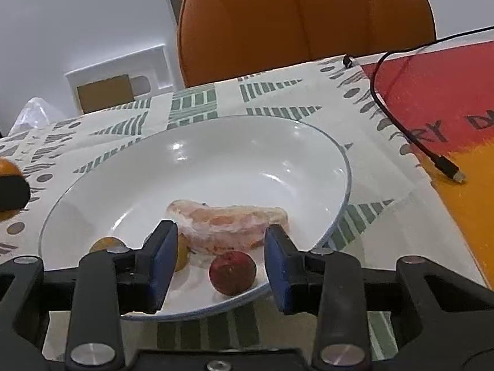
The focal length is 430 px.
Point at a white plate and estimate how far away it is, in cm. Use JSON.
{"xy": [256, 161], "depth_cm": 32.0}
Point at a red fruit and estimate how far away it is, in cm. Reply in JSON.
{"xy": [233, 271], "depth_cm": 21.7}
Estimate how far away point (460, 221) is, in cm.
23.3
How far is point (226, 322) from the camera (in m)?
0.21
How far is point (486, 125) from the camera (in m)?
0.32
